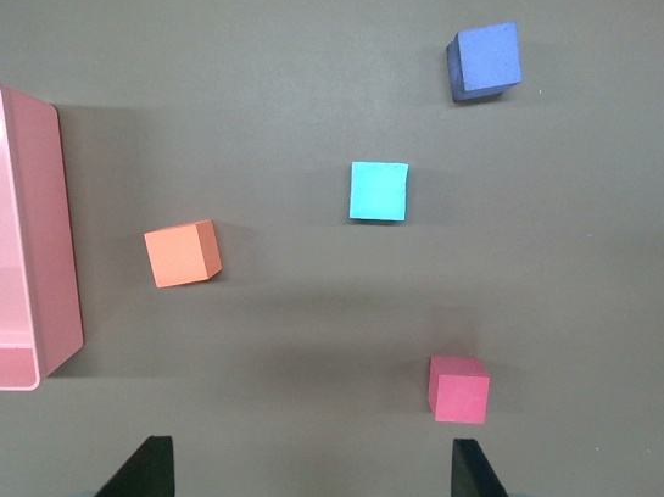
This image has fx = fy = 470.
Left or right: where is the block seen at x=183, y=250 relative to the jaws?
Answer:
Left
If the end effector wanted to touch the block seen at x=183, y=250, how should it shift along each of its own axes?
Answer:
165 mm left, 54 mm up, 351 mm forward
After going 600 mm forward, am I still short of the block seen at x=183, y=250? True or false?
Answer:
False
